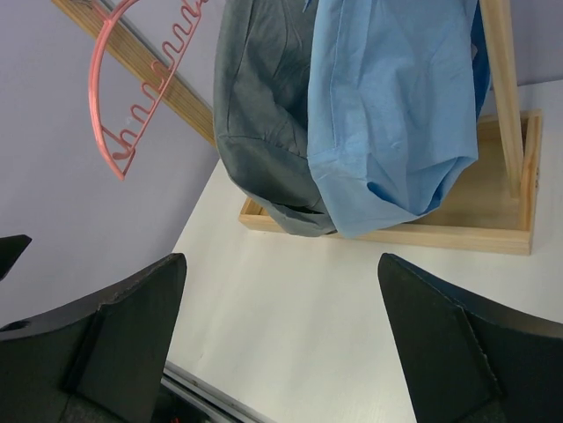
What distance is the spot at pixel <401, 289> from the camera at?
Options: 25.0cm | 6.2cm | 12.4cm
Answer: 12.4cm
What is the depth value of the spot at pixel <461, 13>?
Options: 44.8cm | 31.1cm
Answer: 31.1cm
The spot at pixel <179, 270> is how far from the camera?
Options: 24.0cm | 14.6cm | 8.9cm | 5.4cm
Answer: 14.6cm
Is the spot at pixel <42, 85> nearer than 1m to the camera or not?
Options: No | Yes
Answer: Yes
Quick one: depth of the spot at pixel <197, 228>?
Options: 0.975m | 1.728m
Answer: 0.975m
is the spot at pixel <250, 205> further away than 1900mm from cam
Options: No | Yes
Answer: No
